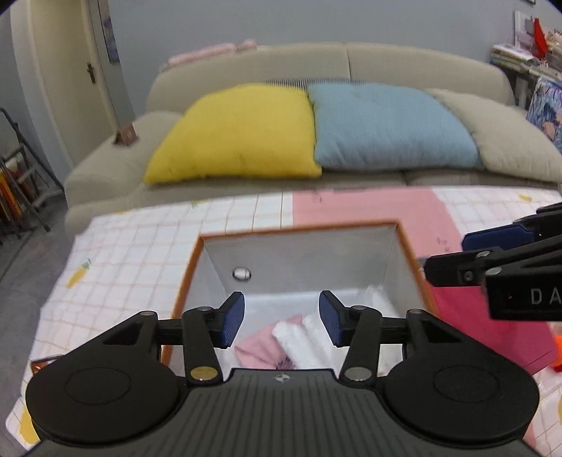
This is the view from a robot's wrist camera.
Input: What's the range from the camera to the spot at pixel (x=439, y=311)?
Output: 0.17 meters
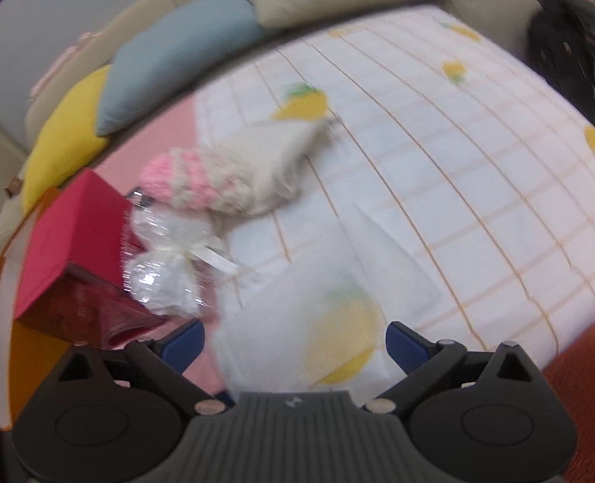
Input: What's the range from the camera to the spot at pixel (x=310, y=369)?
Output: 0.18 meters
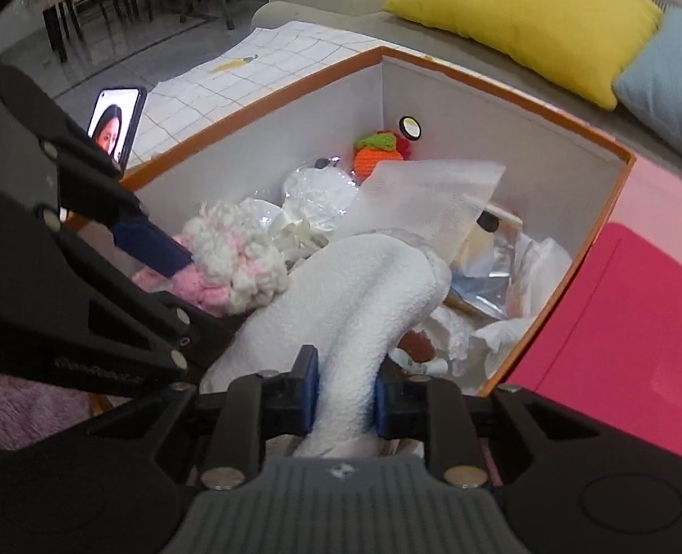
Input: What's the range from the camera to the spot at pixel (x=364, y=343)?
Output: 0.12 meters
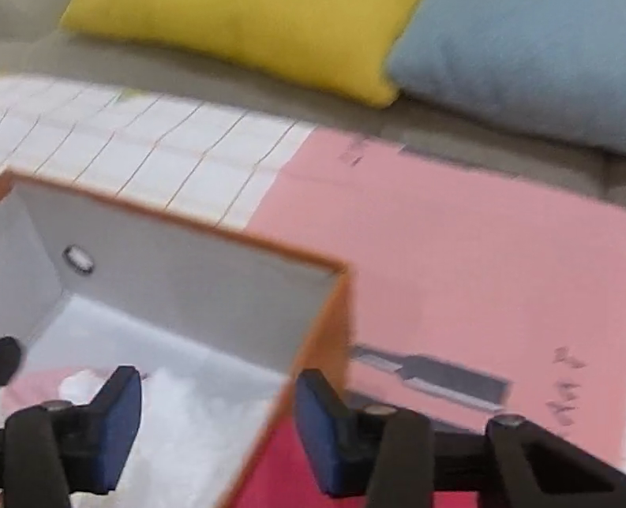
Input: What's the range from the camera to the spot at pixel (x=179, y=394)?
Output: 0.34 meters
